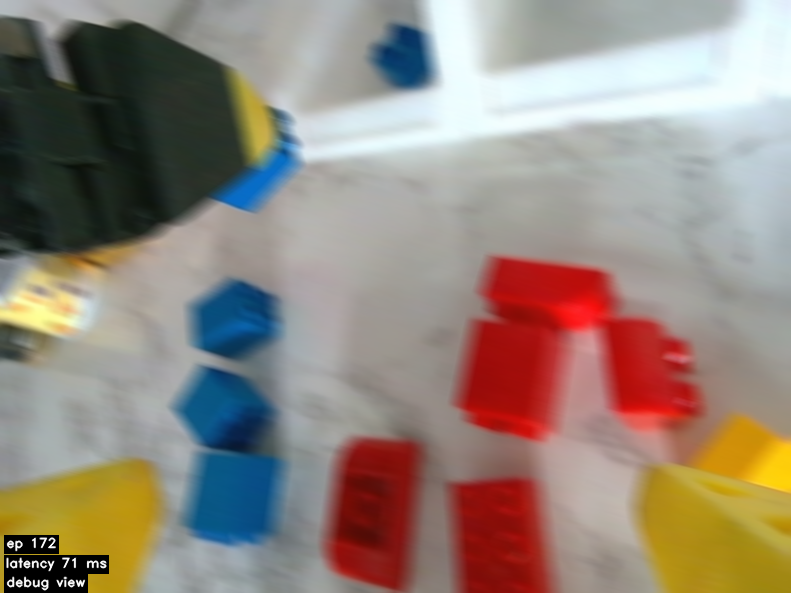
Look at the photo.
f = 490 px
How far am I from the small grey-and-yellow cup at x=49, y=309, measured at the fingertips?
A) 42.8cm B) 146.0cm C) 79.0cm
A)
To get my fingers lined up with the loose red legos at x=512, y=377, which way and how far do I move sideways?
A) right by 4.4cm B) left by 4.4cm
A)
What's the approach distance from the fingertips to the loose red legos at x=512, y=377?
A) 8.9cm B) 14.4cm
A)
